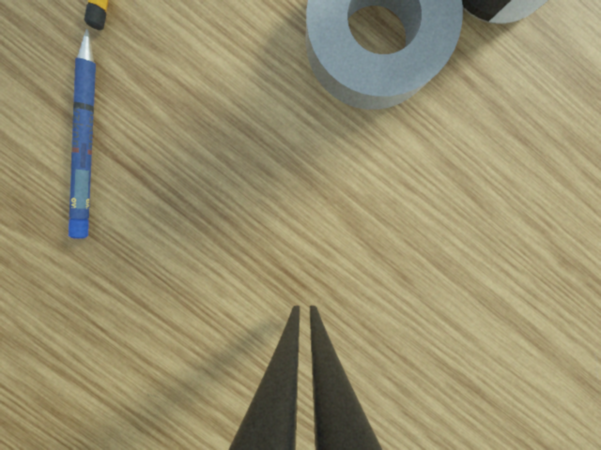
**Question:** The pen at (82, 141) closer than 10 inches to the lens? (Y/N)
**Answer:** Y

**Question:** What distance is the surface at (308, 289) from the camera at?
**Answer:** 6.2 inches

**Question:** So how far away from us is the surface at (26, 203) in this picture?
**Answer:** 6.0 inches

